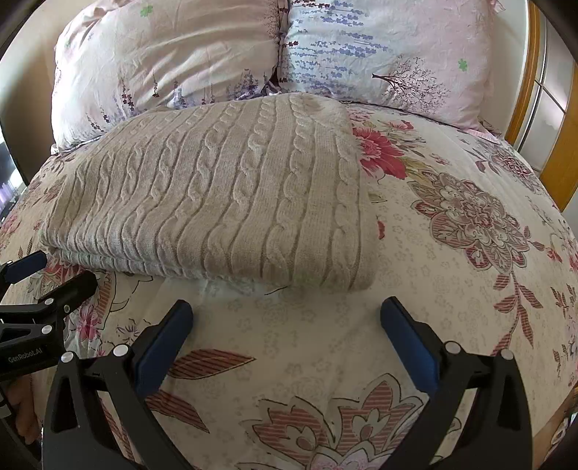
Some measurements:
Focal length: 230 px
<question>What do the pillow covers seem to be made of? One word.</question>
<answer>Fabric</answer>
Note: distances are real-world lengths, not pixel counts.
<question>Judging from the image, how far is the spot at x=158, y=104 from the spot at x=187, y=278? Reply in plain English.</question>
<answer>Straight-line distance, the spot at x=158, y=104 to the spot at x=187, y=278: 12.6 inches.</answer>
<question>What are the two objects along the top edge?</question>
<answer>Pillows</answer>
<question>i need the depth for the bedspread @ x=453, y=255
Answer in a sentence.</question>
<answer>In camera coordinates, the bedspread @ x=453, y=255 has a depth of 5.1 inches.</answer>
<question>camera to the spot at x=315, y=363 longer than camera to the spot at x=359, y=91?</question>
<answer>No</answer>
<question>Measure the bedspread @ x=453, y=255 to the sweater @ x=221, y=203, straight line. Answer in a sentence.</question>
<answer>The distance from the bedspread @ x=453, y=255 to the sweater @ x=221, y=203 is 6.1 inches.</answer>
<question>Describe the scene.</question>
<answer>A folded beige cable-knit item lies on a bed with a floral cover. Two patterned pillows rest behind it. Black gripper parts with blue pads are visible in the foreground.</answer>
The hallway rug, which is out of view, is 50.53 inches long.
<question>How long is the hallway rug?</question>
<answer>The hallway rug is 50.53 inches long.</answer>
